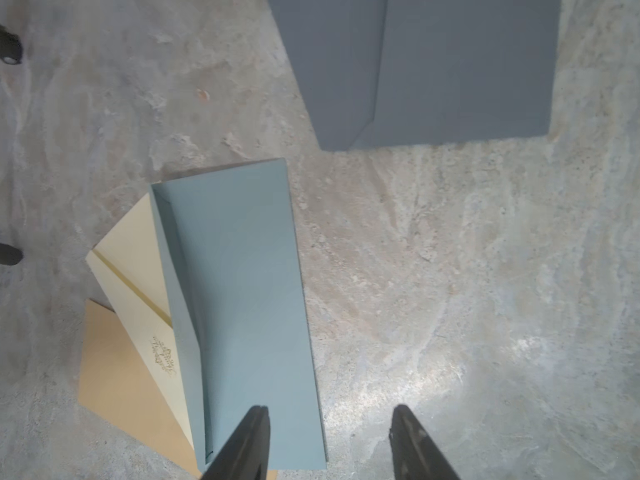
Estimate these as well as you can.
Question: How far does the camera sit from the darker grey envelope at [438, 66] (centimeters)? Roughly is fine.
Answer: 17 cm.

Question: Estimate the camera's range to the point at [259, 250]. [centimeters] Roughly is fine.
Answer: 21 cm.

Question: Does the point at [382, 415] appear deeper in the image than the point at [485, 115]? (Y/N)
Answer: Y.

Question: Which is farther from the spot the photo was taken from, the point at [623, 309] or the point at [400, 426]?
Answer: The point at [623, 309].

